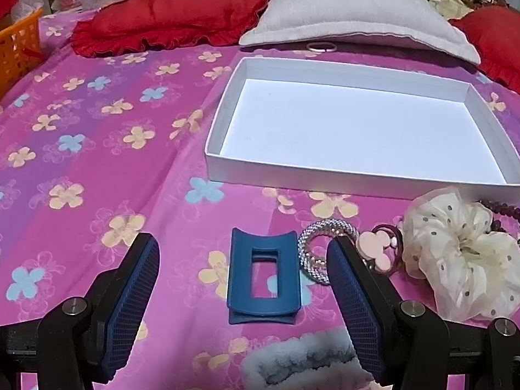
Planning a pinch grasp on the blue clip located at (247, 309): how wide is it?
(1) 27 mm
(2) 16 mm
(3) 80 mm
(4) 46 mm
4

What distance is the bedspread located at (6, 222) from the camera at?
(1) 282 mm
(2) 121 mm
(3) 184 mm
1

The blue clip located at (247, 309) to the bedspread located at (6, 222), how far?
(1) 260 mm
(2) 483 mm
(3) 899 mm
1

